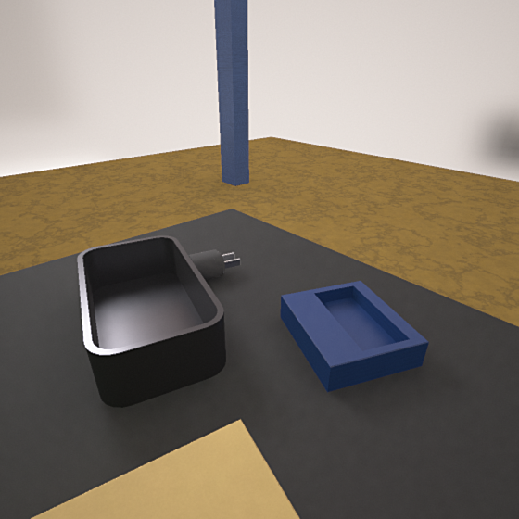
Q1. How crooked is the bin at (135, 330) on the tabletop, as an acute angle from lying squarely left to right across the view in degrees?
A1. 64°

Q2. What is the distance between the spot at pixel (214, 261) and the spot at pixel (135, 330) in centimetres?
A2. 8.7 centimetres

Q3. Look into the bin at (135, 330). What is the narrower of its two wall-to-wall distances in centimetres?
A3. 6.8 centimetres

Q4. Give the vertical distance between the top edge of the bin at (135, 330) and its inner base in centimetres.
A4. 3.4 centimetres

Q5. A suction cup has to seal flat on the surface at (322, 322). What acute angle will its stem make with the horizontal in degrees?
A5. 90°

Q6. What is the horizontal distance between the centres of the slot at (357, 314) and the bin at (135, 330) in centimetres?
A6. 14.4 centimetres

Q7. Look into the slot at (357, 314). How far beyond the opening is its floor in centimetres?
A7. 1.0 centimetres

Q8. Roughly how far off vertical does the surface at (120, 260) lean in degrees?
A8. 0°

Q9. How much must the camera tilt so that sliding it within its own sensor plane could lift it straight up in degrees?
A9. 28°

